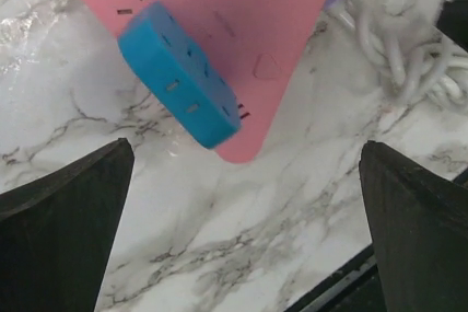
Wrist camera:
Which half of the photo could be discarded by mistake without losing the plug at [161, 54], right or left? right
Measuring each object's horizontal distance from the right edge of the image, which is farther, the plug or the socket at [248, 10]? the plug
